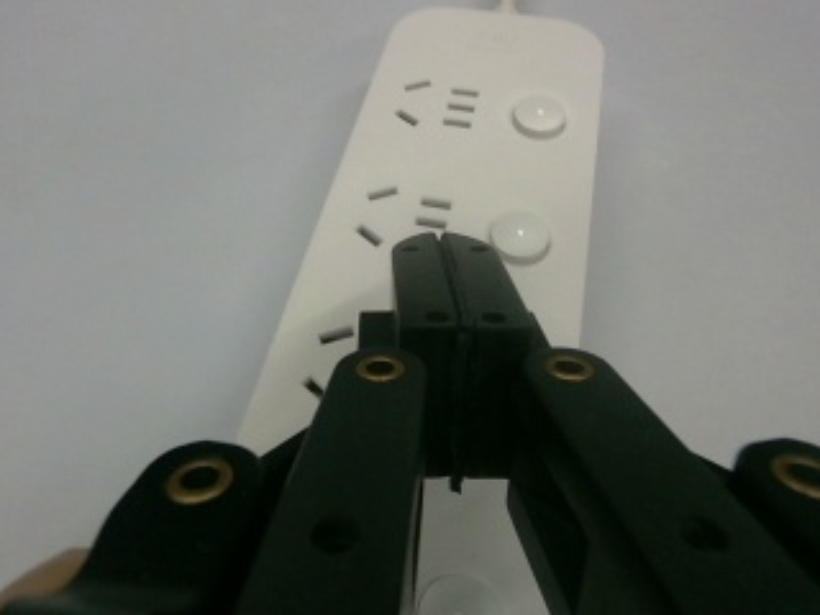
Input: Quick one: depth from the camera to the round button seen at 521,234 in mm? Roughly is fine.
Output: 138 millimetres
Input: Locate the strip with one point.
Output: 483,142
